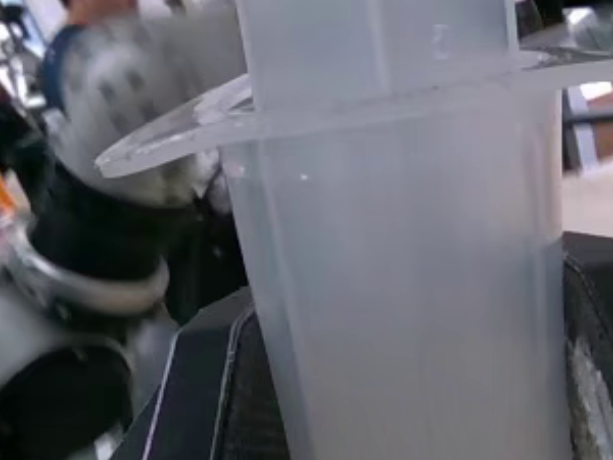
Measured in 3D, the distance from point (315, 1) to point (76, 164) is 245mm.
From where the picture was taken, point (554, 166) is about 80mm away.
From where the picture was taken, point (74, 448) is about 340mm away.
The camera is separated from point (381, 203) by 75mm.
Going straight from point (381, 203) to point (591, 411) covers 29mm.
